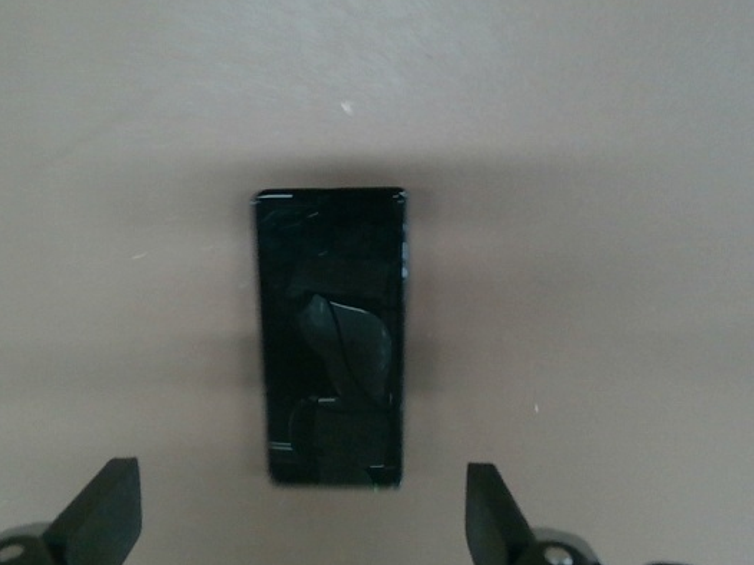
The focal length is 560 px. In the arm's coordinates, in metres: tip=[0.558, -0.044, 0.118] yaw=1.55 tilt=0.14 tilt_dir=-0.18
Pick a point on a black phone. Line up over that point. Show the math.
Black phone: at (333, 245)
Where the gripper would land: (324, 342)
Error right in the image ≈ 0.005 m
Error up in the image ≈ 0.047 m
Image right, in the arm's axes = (cos(yaw), sin(yaw)) = (cos(1.55), sin(1.55)) = (0.021, 1.000)
Image up, in the arm's axes = (-sin(yaw), cos(yaw)) = (-1.000, 0.021)
Move = error right · image right + error up · image up = 0.005 · (0.021, 1.000) + 0.047 · (-1.000, 0.021) = (-0.047, 0.006) m
New position = tip + move = (0.558, -0.044) + (-0.047, 0.006) = (0.511, -0.038) m
Length of the move = √((-0.047)² + 0.006²) = 0.047 m
Lined up before the move (within 0.02 m)? 0.047 ≥ 0.02, so no
